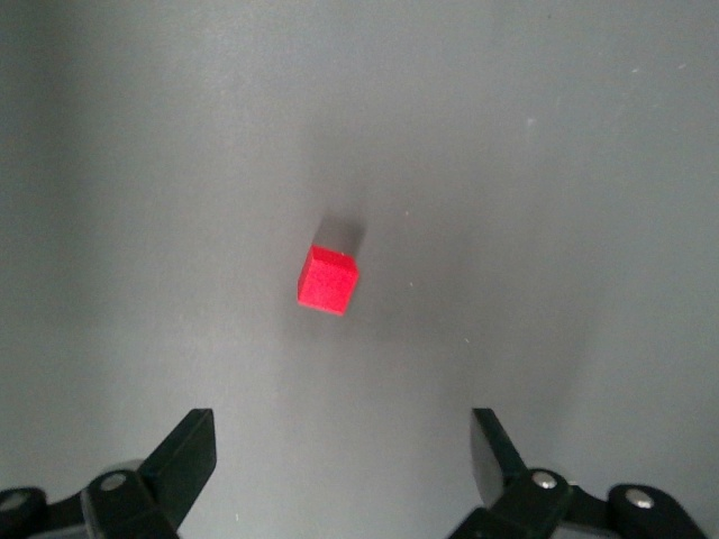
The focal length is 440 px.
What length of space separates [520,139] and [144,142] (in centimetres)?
27.4

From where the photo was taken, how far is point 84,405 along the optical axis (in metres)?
0.36

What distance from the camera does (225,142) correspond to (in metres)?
0.30

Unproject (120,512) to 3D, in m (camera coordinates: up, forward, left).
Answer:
(-0.054, 0.096, 0.054)

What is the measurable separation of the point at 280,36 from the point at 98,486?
274 mm

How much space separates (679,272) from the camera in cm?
40.0

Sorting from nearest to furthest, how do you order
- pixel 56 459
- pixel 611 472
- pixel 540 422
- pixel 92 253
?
pixel 92 253 → pixel 56 459 → pixel 540 422 → pixel 611 472

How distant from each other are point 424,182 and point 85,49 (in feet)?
0.79

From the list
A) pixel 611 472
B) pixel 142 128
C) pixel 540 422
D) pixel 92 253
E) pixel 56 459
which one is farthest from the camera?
pixel 611 472

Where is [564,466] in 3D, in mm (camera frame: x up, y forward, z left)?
(-216, 476, -223)

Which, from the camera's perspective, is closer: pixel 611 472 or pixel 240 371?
pixel 240 371

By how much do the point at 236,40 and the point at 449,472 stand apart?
0.44 meters

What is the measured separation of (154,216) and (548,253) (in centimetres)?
31.8

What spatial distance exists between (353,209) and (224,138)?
10.5 cm

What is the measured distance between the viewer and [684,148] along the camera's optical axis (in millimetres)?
355

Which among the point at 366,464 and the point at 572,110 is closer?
the point at 572,110

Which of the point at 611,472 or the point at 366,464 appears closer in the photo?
the point at 366,464

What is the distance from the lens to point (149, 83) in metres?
0.28

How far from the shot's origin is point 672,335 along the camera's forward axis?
428 mm

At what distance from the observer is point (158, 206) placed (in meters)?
0.31

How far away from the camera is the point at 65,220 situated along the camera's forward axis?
307mm

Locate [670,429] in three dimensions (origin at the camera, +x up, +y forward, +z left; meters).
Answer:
(-0.176, 0.478, -0.341)

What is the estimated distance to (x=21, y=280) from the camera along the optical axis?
0.32 m
